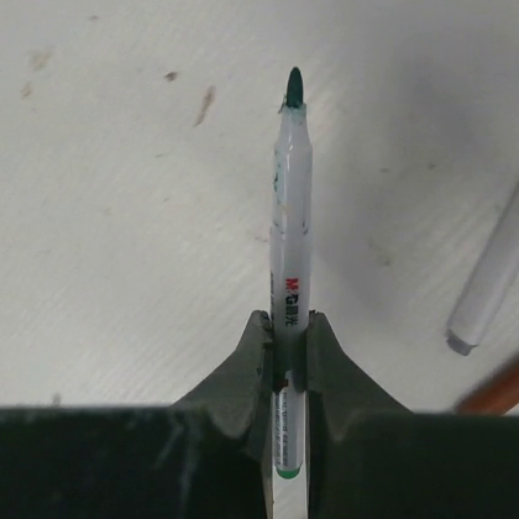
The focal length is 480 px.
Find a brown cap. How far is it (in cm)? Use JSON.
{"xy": [510, 386], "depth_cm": 18.5}
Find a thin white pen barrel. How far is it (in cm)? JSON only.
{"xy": [291, 227], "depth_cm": 11.7}
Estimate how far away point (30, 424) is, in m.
0.034
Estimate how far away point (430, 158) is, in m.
0.173
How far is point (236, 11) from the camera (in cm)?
16.8
